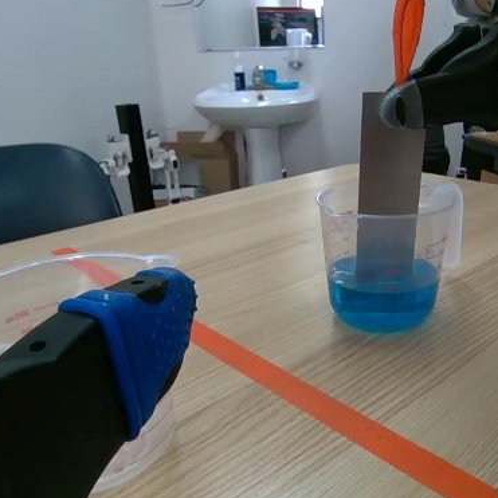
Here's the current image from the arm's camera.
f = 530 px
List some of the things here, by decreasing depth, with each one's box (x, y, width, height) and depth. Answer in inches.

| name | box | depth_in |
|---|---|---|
| cardboard box | [162, 132, 77, 63] | 102.1 |
| soap bottle | [234, 51, 12, 40] | 98.4 |
| white pedestal sink | [193, 82, 125, 103] | 94.2 |
| clear plastic measuring cup | [317, 183, 146, 149] | 13.3 |

